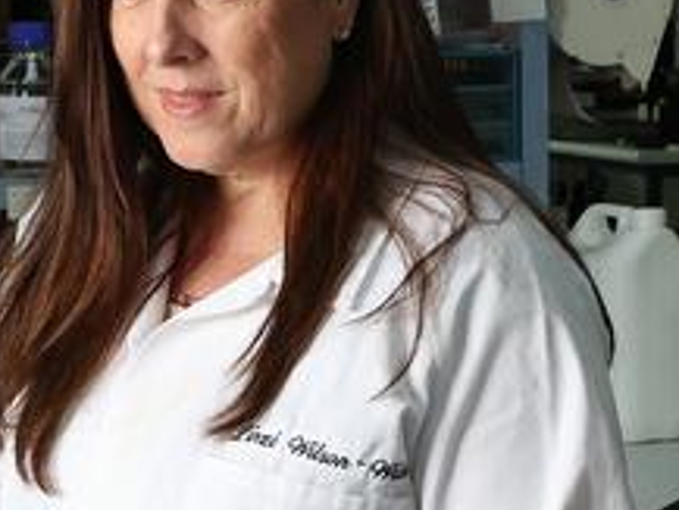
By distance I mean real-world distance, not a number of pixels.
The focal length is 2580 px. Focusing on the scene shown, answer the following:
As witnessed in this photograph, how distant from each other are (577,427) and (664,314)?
2038 mm

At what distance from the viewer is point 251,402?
185cm

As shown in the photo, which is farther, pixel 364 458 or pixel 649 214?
pixel 649 214

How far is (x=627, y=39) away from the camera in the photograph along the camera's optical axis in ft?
13.1

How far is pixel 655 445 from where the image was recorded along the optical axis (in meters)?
3.84

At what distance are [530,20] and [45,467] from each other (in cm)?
210

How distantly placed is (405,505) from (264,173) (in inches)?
12.3

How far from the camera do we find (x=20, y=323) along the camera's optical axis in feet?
6.63

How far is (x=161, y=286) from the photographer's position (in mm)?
2016

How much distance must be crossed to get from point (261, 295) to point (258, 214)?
0.12 meters

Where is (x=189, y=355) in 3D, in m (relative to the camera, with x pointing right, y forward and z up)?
(-0.11, 1.92, -0.07)

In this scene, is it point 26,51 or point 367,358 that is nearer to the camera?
point 367,358

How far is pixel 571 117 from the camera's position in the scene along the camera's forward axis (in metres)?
4.53

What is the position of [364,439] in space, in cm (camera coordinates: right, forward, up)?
(2, 184, -13)

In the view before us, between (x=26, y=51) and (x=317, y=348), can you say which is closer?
(x=317, y=348)

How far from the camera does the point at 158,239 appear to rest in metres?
2.05

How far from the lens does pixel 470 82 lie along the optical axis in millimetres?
4024

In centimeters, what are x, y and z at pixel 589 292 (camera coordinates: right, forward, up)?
(19, 197, -3)

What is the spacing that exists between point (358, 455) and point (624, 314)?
2.04m

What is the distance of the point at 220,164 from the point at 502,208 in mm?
224

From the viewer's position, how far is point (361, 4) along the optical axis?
2066 mm
